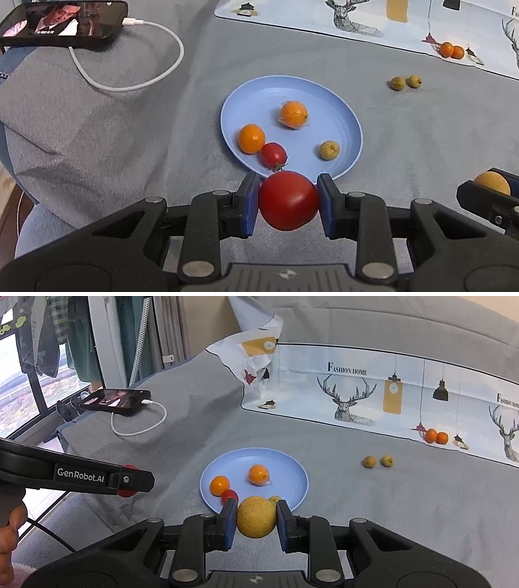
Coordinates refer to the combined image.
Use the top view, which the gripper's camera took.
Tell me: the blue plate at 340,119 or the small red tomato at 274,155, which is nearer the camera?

the small red tomato

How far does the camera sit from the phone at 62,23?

Somewhere near 23.9 cm.

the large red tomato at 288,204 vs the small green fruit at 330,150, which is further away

The small green fruit is the more distant one.

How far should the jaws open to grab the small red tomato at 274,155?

Around 3.5 cm, I'd say.

